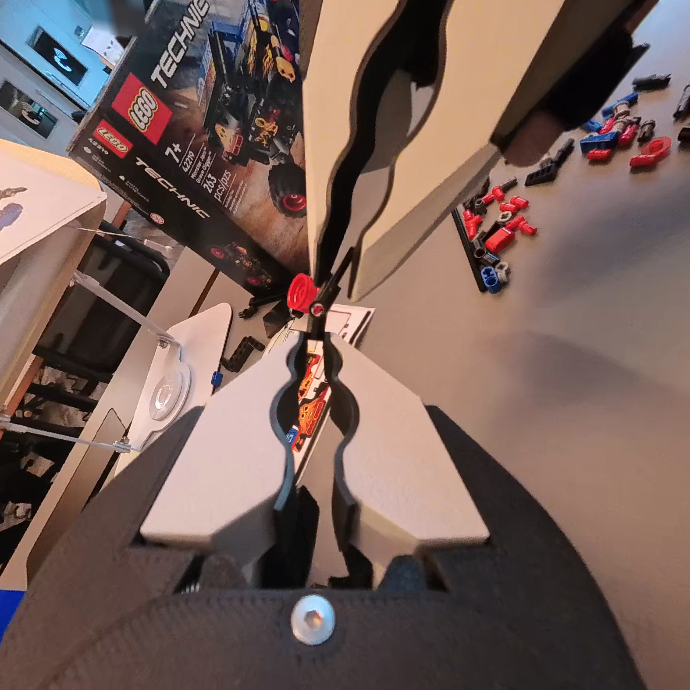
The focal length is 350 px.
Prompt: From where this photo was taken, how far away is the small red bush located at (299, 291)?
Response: 30.9 cm

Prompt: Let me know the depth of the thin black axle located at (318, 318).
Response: 13.7 cm

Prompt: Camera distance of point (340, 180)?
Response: 12.5 cm

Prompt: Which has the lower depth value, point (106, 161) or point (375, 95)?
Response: point (375, 95)

